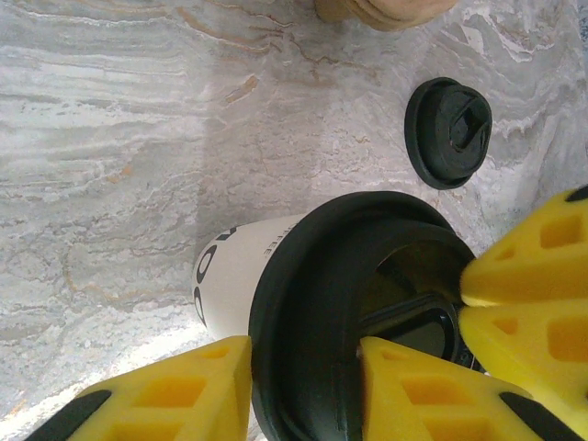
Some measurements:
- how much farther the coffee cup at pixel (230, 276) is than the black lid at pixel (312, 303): 0.050 m
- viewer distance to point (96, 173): 0.164 m
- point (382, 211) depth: 0.112 m
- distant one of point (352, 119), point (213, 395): Point (352, 119)
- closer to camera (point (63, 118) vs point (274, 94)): Point (63, 118)
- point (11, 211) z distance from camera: 0.148 m
